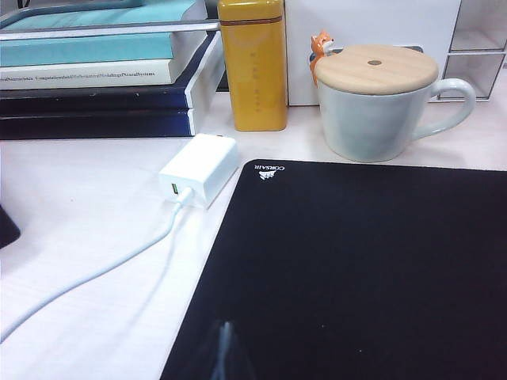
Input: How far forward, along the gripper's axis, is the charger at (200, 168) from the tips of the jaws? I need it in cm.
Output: The charger at (200, 168): 20.9 cm.
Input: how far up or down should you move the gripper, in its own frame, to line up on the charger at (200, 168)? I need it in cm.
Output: Go 6.4 cm down.
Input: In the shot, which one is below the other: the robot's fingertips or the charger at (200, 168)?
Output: The robot's fingertips appear below the charger at (200, 168) in the shot.
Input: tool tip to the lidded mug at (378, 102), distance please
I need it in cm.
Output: The gap is 24.8 cm.
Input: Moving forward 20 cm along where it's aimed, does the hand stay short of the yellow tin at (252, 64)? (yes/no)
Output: Yes.
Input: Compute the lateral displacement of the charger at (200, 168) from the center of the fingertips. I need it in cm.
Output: Approximately 4.5 cm left.
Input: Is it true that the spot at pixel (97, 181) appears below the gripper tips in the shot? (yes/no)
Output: No.
